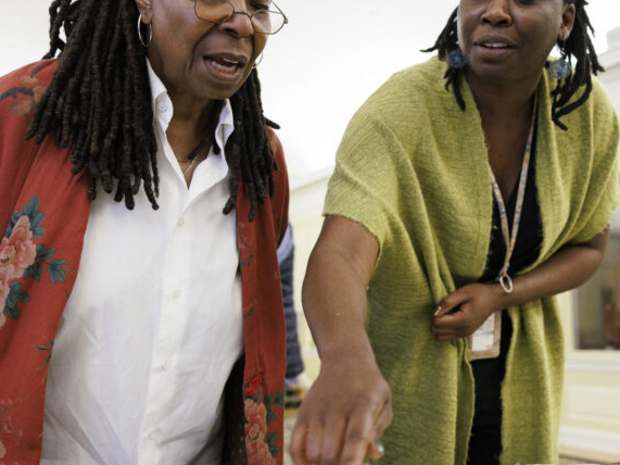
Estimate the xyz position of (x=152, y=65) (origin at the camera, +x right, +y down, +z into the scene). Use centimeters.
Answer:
(-23, -24, 114)

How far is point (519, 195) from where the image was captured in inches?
47.1

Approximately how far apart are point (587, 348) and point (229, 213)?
6134 mm

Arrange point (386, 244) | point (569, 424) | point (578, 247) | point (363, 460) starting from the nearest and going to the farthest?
point (363, 460) → point (386, 244) → point (578, 247) → point (569, 424)

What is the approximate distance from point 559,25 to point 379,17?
19.7 feet

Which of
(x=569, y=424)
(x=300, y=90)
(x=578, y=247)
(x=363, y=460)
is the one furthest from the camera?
(x=300, y=90)

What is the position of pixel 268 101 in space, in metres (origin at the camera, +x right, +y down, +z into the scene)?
(-0.48, -1.56, 9.24)

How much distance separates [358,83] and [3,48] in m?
3.73

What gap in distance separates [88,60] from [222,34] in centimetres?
22

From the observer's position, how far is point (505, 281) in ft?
3.78

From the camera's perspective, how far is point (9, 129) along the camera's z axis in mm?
1046

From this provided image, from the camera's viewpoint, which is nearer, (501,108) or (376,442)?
(376,442)

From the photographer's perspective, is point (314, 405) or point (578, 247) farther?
point (578, 247)

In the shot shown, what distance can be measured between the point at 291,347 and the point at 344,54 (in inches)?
179

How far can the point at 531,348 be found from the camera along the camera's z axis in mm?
1188

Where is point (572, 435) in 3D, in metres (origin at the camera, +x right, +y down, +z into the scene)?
(2.37, 1.83, 6.67)

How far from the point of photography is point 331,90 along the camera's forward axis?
8.67 metres

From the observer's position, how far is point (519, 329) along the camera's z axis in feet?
3.90

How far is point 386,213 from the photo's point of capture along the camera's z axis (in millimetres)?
999

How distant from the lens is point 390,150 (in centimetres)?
108

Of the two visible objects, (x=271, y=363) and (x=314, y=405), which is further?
(x=271, y=363)

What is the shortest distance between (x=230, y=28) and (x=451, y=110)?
1.18 feet

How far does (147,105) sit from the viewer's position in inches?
44.0
